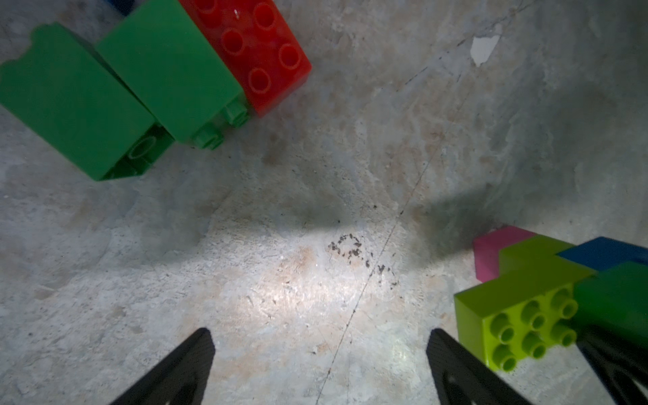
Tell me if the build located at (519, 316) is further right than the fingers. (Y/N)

Y

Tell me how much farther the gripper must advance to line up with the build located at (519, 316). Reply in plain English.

The forward offset of the build located at (519, 316) from the gripper's fingertips along the gripper's pointing direction is 1.0 centimeters.

